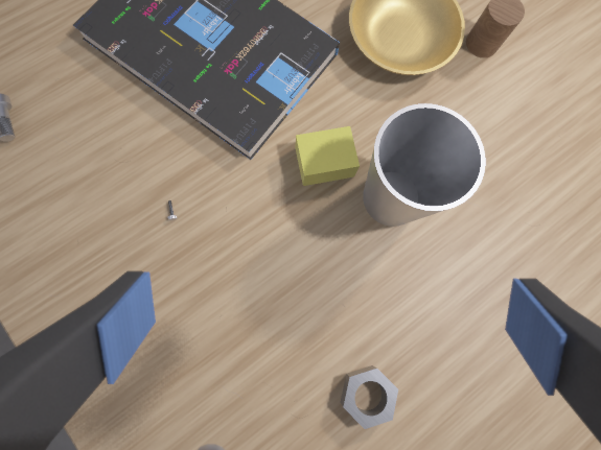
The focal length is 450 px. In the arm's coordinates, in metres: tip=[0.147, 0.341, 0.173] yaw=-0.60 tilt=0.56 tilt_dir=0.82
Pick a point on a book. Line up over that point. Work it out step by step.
Book: at (210, 45)
Spot straight below the gripper: (302, 308)
Offset right in the image ≈ -0.087 m
Offset up in the image ≈ 0.226 m
Image right, in the arm's axes = (cos(yaw), sin(yaw)) = (cos(-0.60), sin(-0.60)) = (0.825, -0.565)
Image up, in the arm's axes = (-sin(yaw), cos(yaw)) = (0.565, 0.825)
Move = offset right × image right + offset up × image up = -0.087 × (0.825, -0.565) + 0.226 × (0.565, 0.825) = (0.056, 0.236) m
New position = tip + move = (0.147, 0.341) + (0.056, 0.236) = (0.203, 0.577) m
Length of the move = √(0.056² + 0.236²) = 0.243 m
Lined up already (within 0.02 m)? 0.243 ≥ 0.02, so no
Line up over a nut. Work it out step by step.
Nut: at (383, 406)
Spot straight below the gripper: (302, 308)
Offset right in the image ≈ 0.063 m
Offset up in the image ≈ -0.073 m
Image right, in the arm's axes = (cos(yaw), sin(yaw)) = (cos(-0.60), sin(-0.60)) = (0.825, -0.565)
Image up, in the arm's axes = (-sin(yaw), cos(yaw)) = (0.565, 0.825)
Move = offset right × image right + offset up × image up = 0.063 × (0.825, -0.565) + (-0.073) × (0.565, 0.825) = (0.011, -0.096) m
New position = tip + move = (0.147, 0.341) + (0.011, -0.096) = (0.158, 0.245) m
Length of the move = √(0.011² + (-0.096)²) = 0.097 m
Lined up already (within 0.02 m)? 0.097 ≥ 0.02, so no
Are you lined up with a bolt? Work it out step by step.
Bolt: at (171, 212)
Spot straight below the gripper: (302, 308)
Offset right in the image ≈ -0.112 m
Offset up in the image ≈ 0.077 m
Image right, in the arm's axes = (cos(yaw), sin(yaw)) = (cos(-0.60), sin(-0.60)) = (0.825, -0.565)
Image up, in the arm's axes = (-sin(yaw), cos(yaw)) = (0.565, 0.825)
Move = offset right × image right + offset up × image up = -0.112 × (0.825, -0.565) + 0.077 × (0.565, 0.825) = (-0.049, 0.127) m
New position = tip + move = (0.147, 0.341) + (-0.049, 0.127) = (0.098, 0.468) m
Length of the move = √((-0.049)² + 0.127²) = 0.136 m
Lined up (within 0.02 m)? 0.136 ≥ 0.02, so no
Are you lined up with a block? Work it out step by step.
Block: at (326, 156)
Spot straight below the gripper: (302, 308)
Offset right in the image ≈ 0.016 m
Offset up in the image ≈ 0.124 m
Image right, in the arm's axes = (cos(yaw), sin(yaw)) = (cos(-0.60), sin(-0.60)) = (0.825, -0.565)
Image up, in the arm's axes = (-sin(yaw), cos(yaw)) = (0.565, 0.825)
Move = offset right × image right + offset up × image up = 0.016 × (0.825, -0.565) + 0.124 × (0.565, 0.825) = (0.083, 0.093) m
New position = tip + move = (0.147, 0.341) + (0.083, 0.093) = (0.230, 0.434) m
Length of the move = √(0.083² + 0.093²) = 0.125 m
Lined up (within 0.02 m)? 0.125 ≥ 0.02, so no
